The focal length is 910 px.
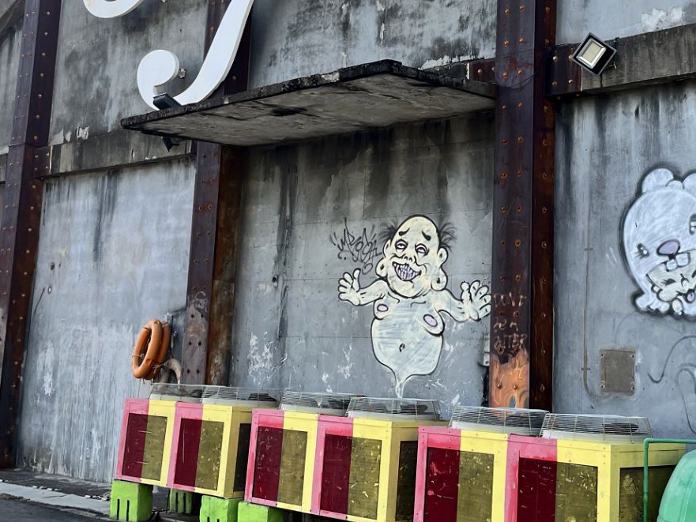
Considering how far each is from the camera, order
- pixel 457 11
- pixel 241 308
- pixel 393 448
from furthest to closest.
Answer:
pixel 241 308 > pixel 457 11 > pixel 393 448

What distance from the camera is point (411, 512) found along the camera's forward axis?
744 centimetres

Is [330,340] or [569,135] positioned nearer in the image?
[569,135]

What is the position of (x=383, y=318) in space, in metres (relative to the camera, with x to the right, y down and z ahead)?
(0.38, 0.60, 9.43)

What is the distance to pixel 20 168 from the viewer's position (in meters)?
14.4

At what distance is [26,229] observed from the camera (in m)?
14.4

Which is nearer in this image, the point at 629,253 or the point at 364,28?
the point at 629,253

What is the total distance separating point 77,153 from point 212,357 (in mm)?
4357

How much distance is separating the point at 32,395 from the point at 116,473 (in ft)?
14.5

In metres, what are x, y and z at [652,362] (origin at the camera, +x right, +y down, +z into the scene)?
(2.52, 0.84, 7.26)

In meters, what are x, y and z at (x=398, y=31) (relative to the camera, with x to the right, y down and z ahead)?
(0.55, -2.46, 9.73)

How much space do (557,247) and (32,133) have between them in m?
9.30

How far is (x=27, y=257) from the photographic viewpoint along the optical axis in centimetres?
1441

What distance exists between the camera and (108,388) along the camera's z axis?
12553 millimetres

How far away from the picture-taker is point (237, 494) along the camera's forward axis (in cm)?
880

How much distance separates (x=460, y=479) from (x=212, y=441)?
3.13 meters

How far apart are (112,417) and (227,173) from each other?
12.3 feet

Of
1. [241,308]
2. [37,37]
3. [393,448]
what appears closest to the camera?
[393,448]

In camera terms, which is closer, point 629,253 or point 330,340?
point 629,253

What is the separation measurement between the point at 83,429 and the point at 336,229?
5128 mm

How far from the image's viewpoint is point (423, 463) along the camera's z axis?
7.07 m

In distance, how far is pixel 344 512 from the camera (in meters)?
7.60

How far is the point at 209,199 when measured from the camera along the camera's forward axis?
36.5 ft
